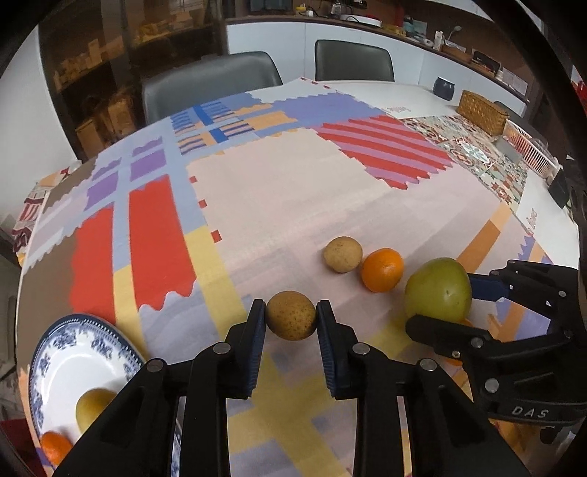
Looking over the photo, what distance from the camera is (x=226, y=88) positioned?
44.4 centimetres

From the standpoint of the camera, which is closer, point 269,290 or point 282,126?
point 269,290

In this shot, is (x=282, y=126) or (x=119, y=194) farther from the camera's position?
(x=282, y=126)

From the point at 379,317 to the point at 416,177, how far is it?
197mm

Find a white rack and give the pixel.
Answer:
[528,149]

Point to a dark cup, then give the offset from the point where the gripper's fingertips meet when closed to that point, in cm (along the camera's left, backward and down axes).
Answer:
(444, 87), offset (-59.9, -42.1, -66.9)

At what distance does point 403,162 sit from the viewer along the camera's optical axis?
265 mm

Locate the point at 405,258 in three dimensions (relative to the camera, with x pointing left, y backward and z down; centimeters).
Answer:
(-10.0, -17.9, 0.8)

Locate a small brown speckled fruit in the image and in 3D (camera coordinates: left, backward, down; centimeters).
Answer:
(291,315), at (0.0, -10.8, 3.2)

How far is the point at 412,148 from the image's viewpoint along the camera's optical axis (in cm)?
29.3

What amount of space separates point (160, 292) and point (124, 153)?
1.077 feet

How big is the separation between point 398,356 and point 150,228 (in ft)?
0.819

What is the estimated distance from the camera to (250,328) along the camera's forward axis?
0.092m

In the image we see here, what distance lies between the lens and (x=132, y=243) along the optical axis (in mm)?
189

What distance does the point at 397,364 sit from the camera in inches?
2.75

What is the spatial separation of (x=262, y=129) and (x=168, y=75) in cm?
35.2

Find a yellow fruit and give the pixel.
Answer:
(91,404)

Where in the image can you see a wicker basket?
[482,112]

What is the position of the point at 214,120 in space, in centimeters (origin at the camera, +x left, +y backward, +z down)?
(13.8, -34.4, -23.3)

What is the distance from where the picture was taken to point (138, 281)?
16.5 cm

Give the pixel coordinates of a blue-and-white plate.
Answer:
[55, 356]

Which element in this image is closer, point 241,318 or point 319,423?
point 319,423

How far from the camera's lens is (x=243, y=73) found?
1.461 feet
